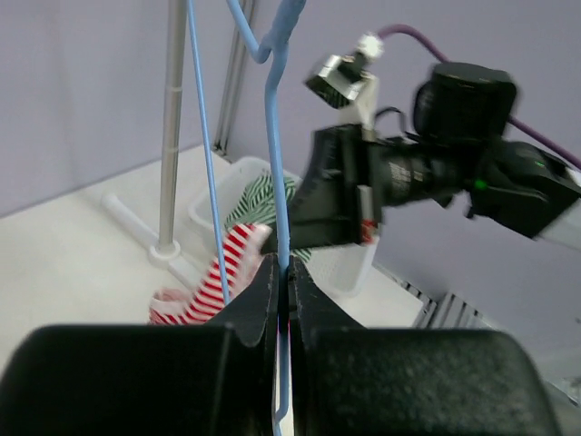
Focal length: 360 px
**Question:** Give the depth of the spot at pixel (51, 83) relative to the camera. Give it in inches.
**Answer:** 23 inches

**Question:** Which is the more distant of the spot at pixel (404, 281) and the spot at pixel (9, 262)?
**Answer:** the spot at pixel (404, 281)

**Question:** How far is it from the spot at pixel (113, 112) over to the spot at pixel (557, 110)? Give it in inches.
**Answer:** 32 inches

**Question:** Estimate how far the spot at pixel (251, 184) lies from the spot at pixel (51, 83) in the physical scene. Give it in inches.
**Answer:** 15 inches

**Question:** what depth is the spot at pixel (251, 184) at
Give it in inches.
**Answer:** 29 inches

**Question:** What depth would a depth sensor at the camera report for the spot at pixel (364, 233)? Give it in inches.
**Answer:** 12 inches

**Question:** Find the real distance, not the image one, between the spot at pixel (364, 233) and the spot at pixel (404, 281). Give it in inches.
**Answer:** 25 inches

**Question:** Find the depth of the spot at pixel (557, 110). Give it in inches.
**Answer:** 23 inches

